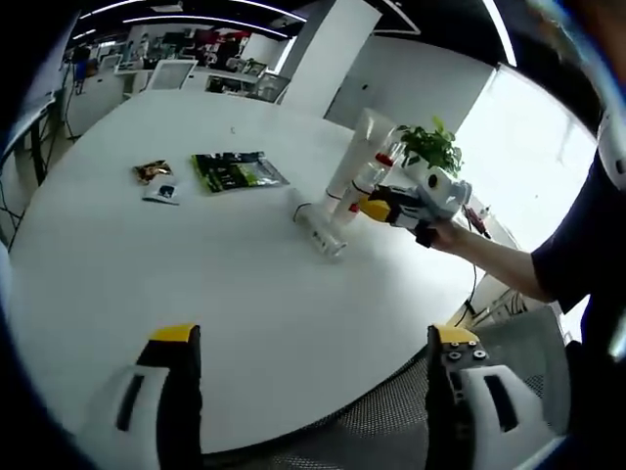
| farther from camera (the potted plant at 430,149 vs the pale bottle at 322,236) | The potted plant |
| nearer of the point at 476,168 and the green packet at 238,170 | The green packet at 238,170 |
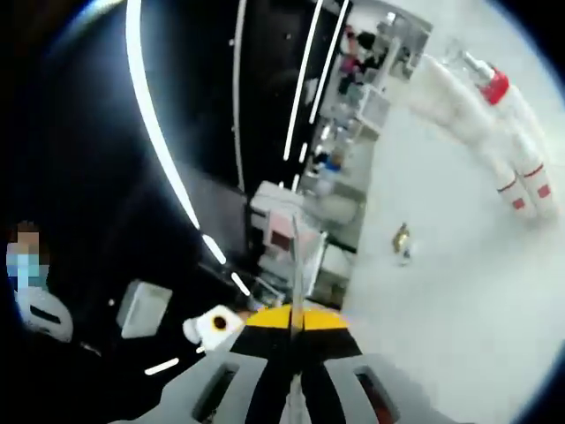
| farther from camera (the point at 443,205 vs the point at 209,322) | The point at 443,205 |
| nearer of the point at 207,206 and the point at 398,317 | The point at 398,317 |
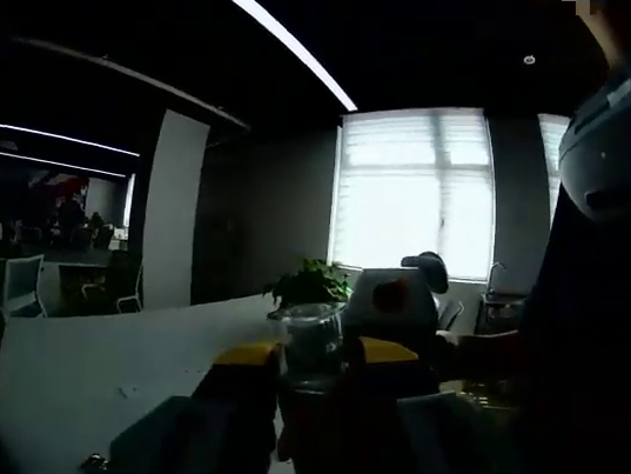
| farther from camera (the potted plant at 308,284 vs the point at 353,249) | The point at 353,249 |
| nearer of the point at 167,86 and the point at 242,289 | The point at 167,86 |
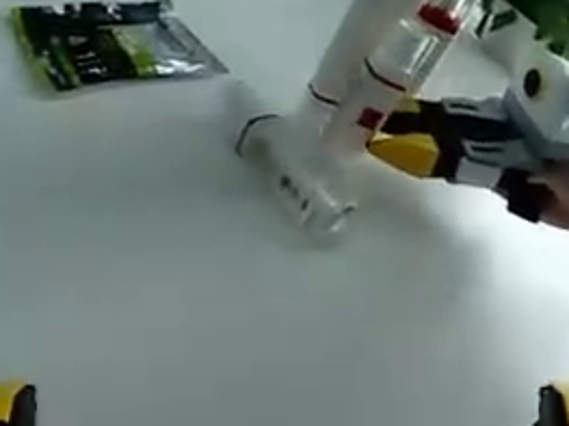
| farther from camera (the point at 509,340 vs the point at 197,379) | The point at 509,340 |
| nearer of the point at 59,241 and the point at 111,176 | The point at 59,241 |
